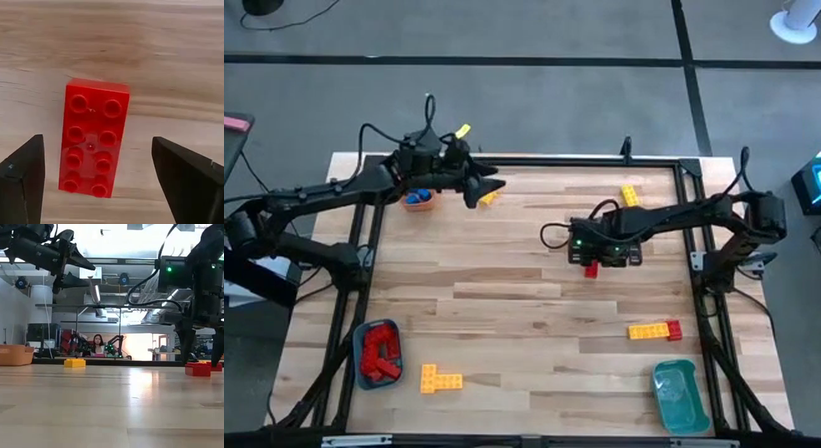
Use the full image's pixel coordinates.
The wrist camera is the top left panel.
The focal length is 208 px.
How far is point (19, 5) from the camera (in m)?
0.111
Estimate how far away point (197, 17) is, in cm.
10.5
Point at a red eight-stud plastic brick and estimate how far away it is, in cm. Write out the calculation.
Position in the image: (92, 138)
Opposite edges: (62, 134), (121, 142)
Size in the image = √((121 - 62)² + (142 - 134)²) = 60 px
Real size ≈ 3.1 cm
Distance from the camera = focal length × real size / size in the image = 208 × 3.1 / 60 = 10.7 cm
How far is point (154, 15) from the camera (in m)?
0.107
